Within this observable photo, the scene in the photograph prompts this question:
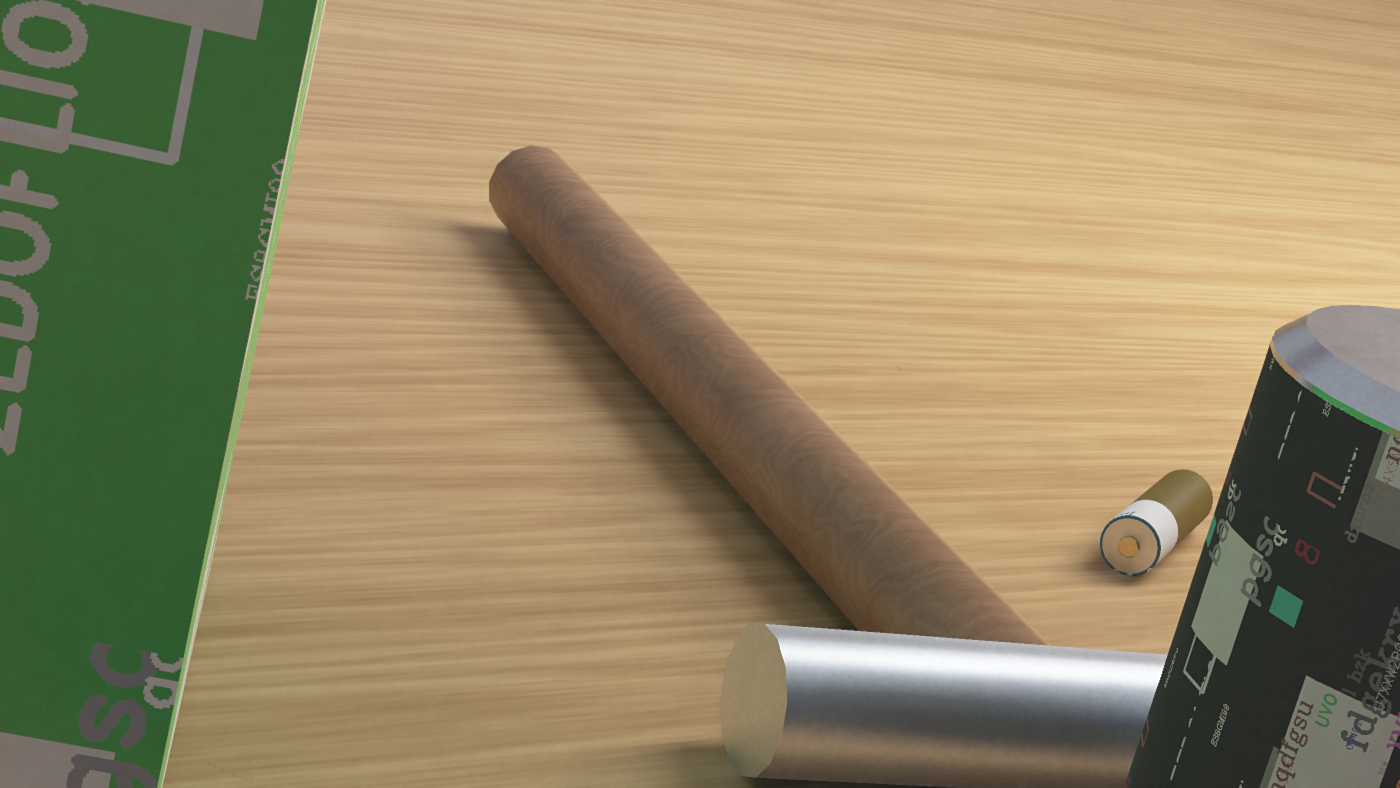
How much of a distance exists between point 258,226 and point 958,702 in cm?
20.2

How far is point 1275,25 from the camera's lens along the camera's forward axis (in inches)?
63.18

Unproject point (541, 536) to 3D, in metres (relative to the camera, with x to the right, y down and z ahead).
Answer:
(-0.032, 0.029, 0.545)

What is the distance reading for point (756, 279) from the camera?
2.536 ft

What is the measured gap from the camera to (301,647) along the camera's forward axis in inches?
18.46

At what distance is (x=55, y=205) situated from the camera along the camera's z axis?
298 mm

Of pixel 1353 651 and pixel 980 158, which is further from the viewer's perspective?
pixel 980 158

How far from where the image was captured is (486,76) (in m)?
0.939

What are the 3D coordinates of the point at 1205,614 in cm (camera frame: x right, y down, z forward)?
(7.6, 3.3, 40.3)

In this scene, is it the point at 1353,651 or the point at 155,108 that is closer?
the point at 155,108

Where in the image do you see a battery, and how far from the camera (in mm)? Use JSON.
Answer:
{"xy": [1156, 522], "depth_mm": 609}

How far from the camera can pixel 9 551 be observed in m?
0.311

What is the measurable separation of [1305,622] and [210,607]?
19.7 centimetres

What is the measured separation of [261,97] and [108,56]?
0.056 feet

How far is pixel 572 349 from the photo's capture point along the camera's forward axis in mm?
668

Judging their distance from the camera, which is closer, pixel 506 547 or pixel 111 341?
pixel 111 341

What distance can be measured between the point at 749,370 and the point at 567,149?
280 millimetres

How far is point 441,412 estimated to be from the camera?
23.65 inches
